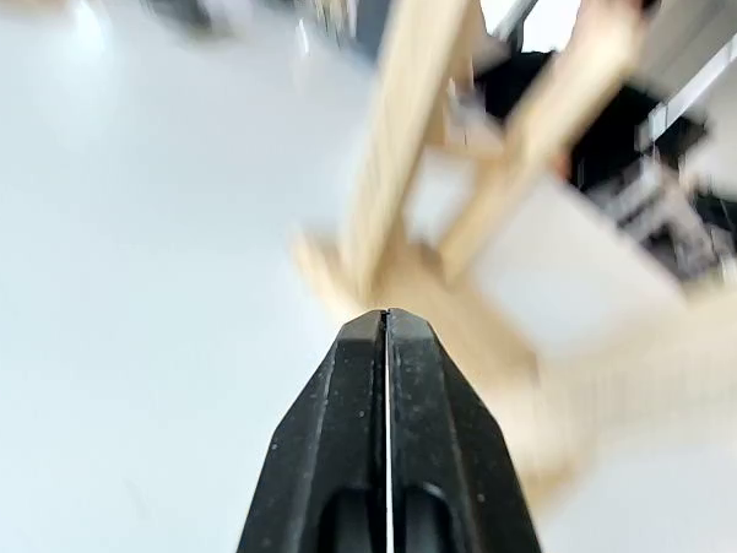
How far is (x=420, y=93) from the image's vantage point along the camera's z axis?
0.190 m

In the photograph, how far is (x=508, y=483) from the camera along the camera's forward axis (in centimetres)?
5.4

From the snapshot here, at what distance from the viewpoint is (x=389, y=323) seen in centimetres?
8.6

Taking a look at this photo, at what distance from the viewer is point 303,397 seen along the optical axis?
0.067 meters

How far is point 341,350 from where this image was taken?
0.074 metres

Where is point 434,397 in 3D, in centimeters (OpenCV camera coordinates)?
(1.1, 2.1, 6.1)

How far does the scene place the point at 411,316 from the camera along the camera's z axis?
87 mm

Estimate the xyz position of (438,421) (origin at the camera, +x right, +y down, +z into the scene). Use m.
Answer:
(0.011, 0.023, 0.058)

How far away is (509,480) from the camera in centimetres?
5.4

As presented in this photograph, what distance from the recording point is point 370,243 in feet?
0.831

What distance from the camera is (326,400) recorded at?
62mm
